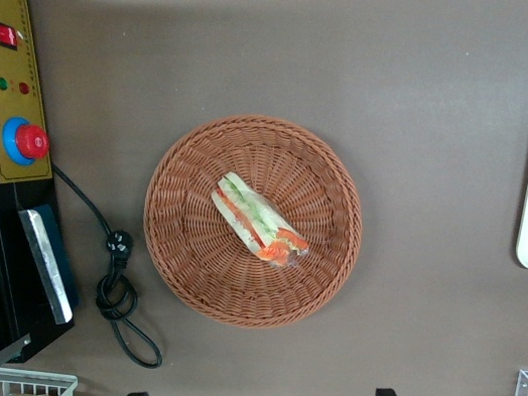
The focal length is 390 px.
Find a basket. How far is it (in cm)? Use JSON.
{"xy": [189, 261], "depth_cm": 56.7}
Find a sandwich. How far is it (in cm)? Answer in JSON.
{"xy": [256, 219], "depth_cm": 47.0}
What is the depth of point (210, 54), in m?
0.525
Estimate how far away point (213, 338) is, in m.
0.620
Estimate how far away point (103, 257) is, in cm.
58.7
